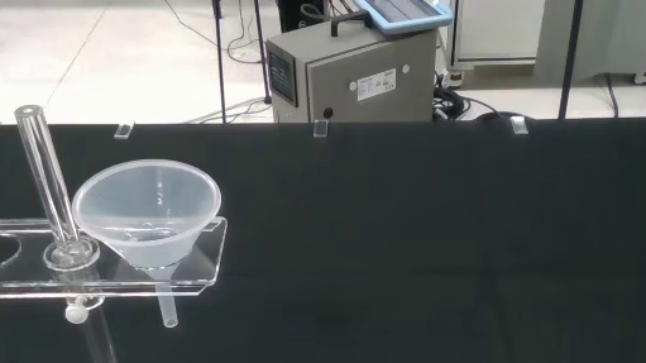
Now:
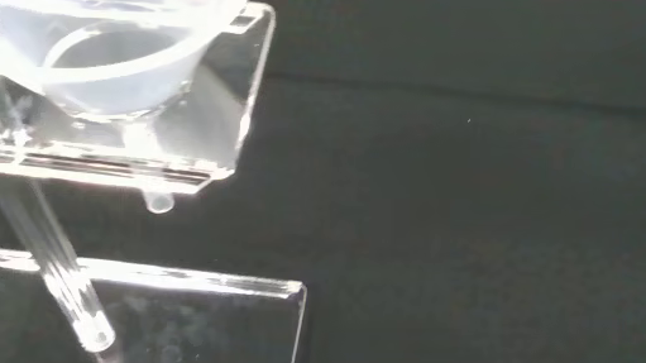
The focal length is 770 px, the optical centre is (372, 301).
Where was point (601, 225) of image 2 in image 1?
[429, 330]
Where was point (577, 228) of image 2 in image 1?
[415, 333]
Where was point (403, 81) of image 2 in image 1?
[301, 266]
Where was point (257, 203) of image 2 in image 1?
[216, 343]
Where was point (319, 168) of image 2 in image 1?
[253, 320]
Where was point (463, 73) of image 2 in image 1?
[338, 257]
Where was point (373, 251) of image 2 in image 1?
[292, 360]
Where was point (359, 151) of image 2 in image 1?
[277, 307]
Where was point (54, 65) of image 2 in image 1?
[127, 248]
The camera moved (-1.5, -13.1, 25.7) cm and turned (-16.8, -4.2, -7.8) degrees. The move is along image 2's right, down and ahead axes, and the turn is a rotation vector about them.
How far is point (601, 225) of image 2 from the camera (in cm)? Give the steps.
In image 1: (429, 330)
Lens distortion: small
Corrected for the turn = (429, 330) rotated by (16.8, 4.2, 7.8) degrees = (500, 112)
Disparity in y = 112 - 225 = -113 px
Pixels from centre = 112 - 301 = -189 px
Depth = (focal length * move down - pixels from centre * move ahead) / disparity = (770 * (-13.1) - (-189) * 25.7) / (-113) = (-10087 - (-4857.3)) / (-113) = -5229.7 / (-113) = 46.3 cm
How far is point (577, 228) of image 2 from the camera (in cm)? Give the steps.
In image 1: (415, 333)
Lens distortion: small
Corrected for the turn = (415, 333) rotated by (16.8, 4.2, 7.8) degrees = (485, 113)
Disparity in y = 113 - 228 = -115 px
Pixels from centre = 113 - 301 = -188 px
Depth = (focal length * move down - pixels from centre * move ahead) / disparity = (770 * (-13.1) - (-188) * 25.7) / (-115) = (-10087 - (-4831.6)) / (-115) = -5255.4 / (-115) = 45.7 cm
